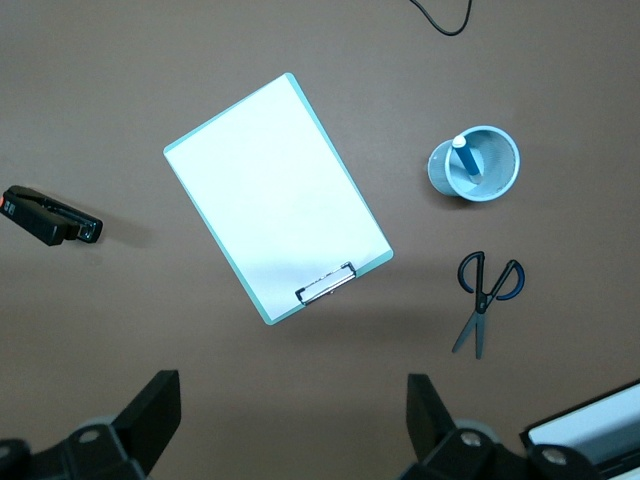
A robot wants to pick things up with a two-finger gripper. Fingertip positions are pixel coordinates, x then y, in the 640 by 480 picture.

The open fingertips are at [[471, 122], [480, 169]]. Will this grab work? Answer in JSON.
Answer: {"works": true}

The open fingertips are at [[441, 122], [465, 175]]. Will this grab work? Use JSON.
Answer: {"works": true}

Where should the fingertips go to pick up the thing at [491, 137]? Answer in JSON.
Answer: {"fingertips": [[452, 198], [464, 125]]}

